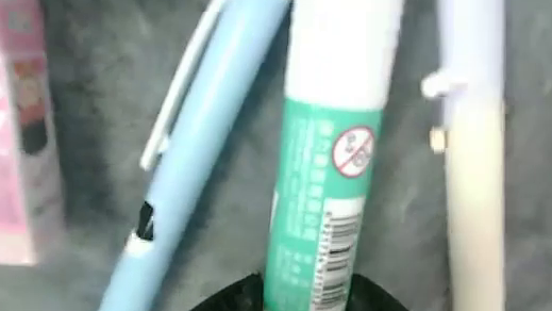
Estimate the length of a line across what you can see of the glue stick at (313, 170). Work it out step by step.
Actual span: about 1.9 cm
Opposite edges: (279, 164), (369, 180)
Span in the image = sqrt((369 - 279)^2 + (180 - 164)^2) = 91 px
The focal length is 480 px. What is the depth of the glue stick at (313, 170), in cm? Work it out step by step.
Distance = focal length * actual span / span in the image = 480 * 1.9 / 91 = 10.0 cm
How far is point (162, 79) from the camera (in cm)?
10.4
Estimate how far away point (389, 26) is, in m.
0.087
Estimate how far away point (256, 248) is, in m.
0.122
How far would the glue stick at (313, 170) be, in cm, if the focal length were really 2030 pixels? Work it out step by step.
Distance = focal length * actual span / span in the image = 2030 * 1.9 / 91 = 42.4 cm
